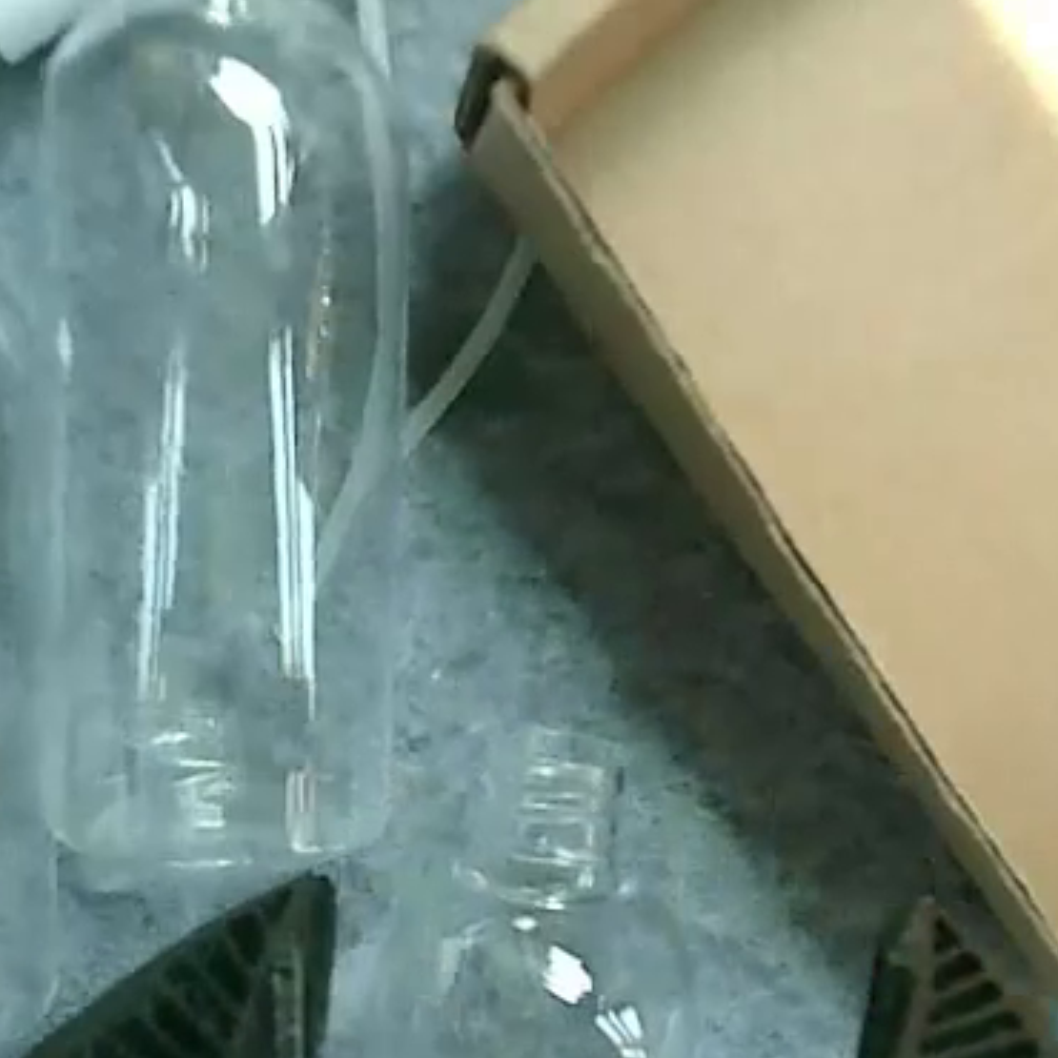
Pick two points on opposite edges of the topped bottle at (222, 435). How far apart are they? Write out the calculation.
True size: about 4.5 cm
Endpoints: (59, 435), (400, 437)
Size in pixels = sqrt((400 - 59)^2 + (437 - 435)^2) = 341 px
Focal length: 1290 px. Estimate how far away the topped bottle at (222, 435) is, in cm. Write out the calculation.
Distance = focal length * true size / size in pixels = 1290 * 4.5 / 341 = 17.0 cm
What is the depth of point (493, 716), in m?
0.179
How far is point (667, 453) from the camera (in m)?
0.174
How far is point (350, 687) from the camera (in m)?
0.178
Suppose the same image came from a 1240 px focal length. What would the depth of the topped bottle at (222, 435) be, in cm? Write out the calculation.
Distance = focal length * true size / size in pixels = 1240 * 4.5 / 341 = 16.4 cm
